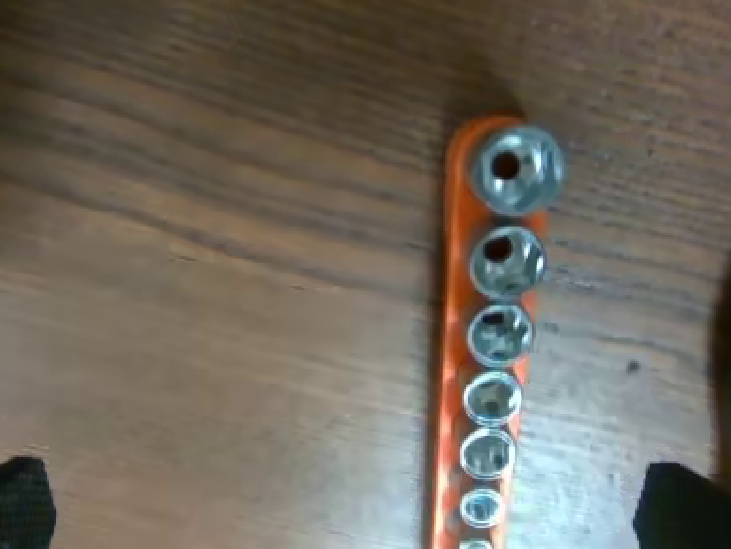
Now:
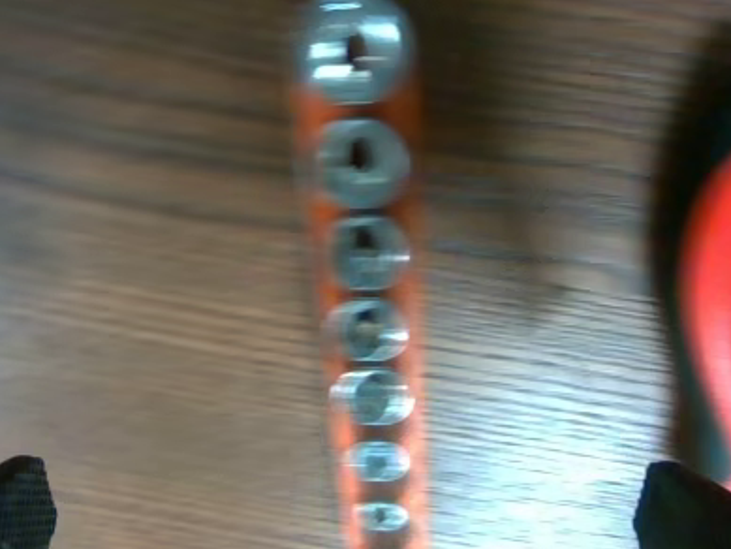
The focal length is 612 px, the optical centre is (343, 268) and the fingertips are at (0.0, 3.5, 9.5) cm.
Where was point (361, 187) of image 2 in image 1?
[502, 279]
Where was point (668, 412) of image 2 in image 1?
[711, 476]
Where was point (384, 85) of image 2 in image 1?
[533, 201]
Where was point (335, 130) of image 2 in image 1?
[488, 232]
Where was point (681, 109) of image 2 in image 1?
out of view
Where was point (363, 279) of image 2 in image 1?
[492, 354]
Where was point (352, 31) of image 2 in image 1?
[511, 152]
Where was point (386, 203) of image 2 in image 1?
[519, 294]
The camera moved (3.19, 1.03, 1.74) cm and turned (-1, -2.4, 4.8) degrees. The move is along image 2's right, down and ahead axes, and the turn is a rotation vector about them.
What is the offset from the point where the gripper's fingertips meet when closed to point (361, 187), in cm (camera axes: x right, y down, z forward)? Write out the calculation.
Match in image 1: (502, 279)
Lens distortion: small
Corrected for the turn = (502, 279) rotated by (1, 2.4, -4.8) degrees = (530, 254)
Disparity in x = 530 − 361 = 169 px
Pixels from centre = 530 − 343 = 187 px
Depth = (focal length × move right − pixels from centre × move ahead) ÷ disparity = (612 × 3.19 − 187 × 1.74) ÷ 169 = (1952.28 − 325.38) ÷ 169 = 1626.9 ÷ 169 = 9.6 cm
Right of the camera = (x − centre x) × depth ÷ focal length = (361 − 343) × 9.6 ÷ 612 = 0.3 cm
Down from the camera = (y − centre y) × depth ÷ focal length = (187 − 268) × 9.6 ÷ 612 = -1.3 cm
From the fingertips = (right, down, depth) − fingertips = (0.3, -1.3, 9.6) − (0.0, 3.5, 9.5) = (0.3, -4.8, 0.1) cm
If I closed now, would that point be between the fingertips? no
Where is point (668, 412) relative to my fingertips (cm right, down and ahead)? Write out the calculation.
Match in image 1: (711, 476)
Lens distortion: small
Corrected for the turn = (711, 476) rotated by (1, 2.4, -4.8) degrees = (761, 436)
Disparity in x = 761 − 668 = 93 px
Pixels from centre = 761 − 343 = 418 px
Depth = (focal length × move right − pixels from centre × move ahead) ÷ disparity = (612 × 3.19 − 418 × 1.74) ÷ 93 = (1952.28 − 727.32) ÷ 93 = 1224.96 ÷ 93 = 13.2 cm
Right of the camera = (x − centre x) × depth ÷ focal length = (668 − 343) × 13.2 ÷ 612 = 7.0 cm
Down from the camera = (y − centre y) × depth ÷ focal length = (412 − 268) × 13.2 ÷ 612 = 3.1 cm
From the fingertips = (right, down, depth) − fingertips = (7.0, 3.1, 13.2) − (0.0, 3.5, 9.5) = (7.0, -0.4, 3.7) cm
If I closed now, would that point be between the fingertips? no
